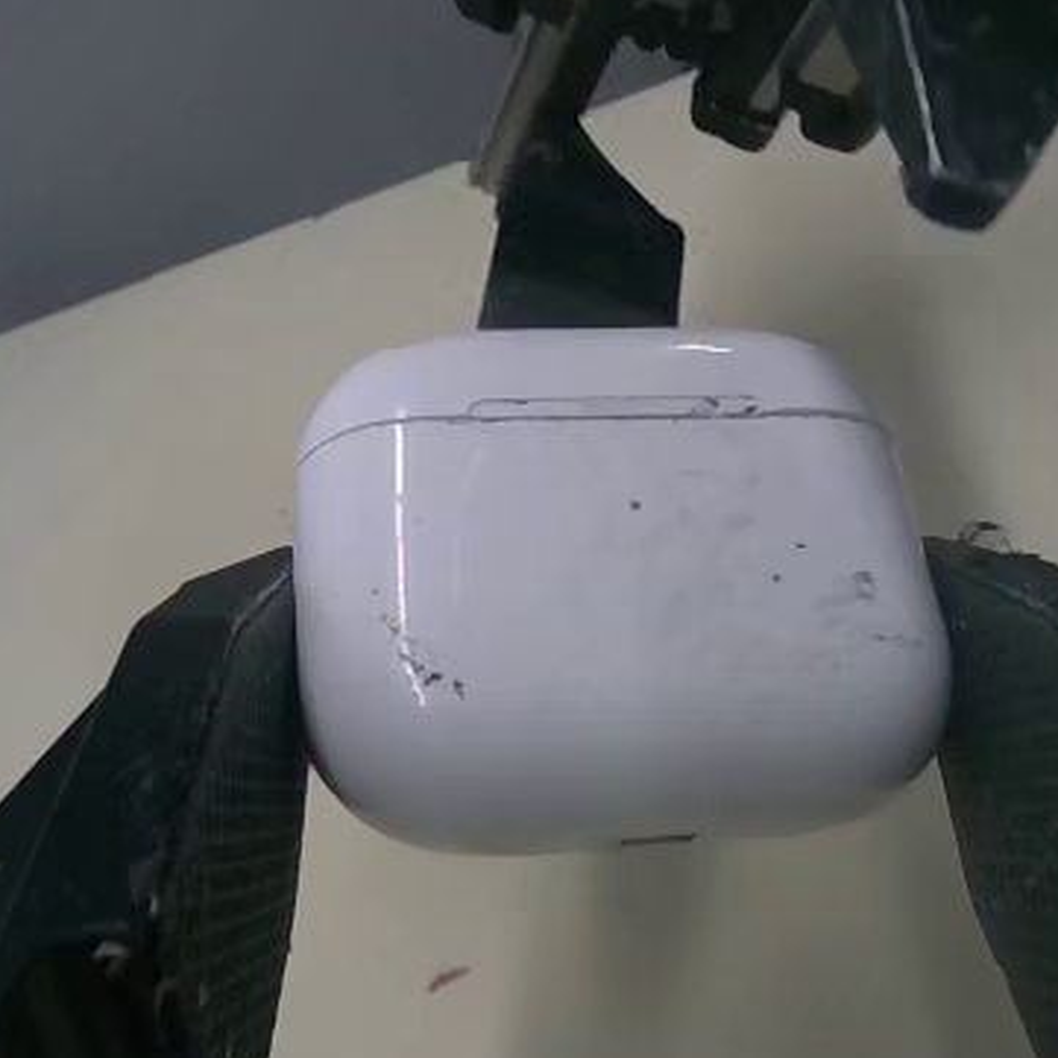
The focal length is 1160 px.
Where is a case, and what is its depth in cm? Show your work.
Position in the image: (622, 578)
Edge pixels: (296, 608), (924, 561)
Apparent size = √((924 - 296)² + (608 - 561)²) = 630 px
Physical size ≈ 4.8 cm
Distance from the camera = focal length × physical size / apparent size = 1160 × 4.8 / 630 = 8.8 cm
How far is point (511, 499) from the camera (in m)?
0.087
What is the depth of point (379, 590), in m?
0.084
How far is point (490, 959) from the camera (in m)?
0.175
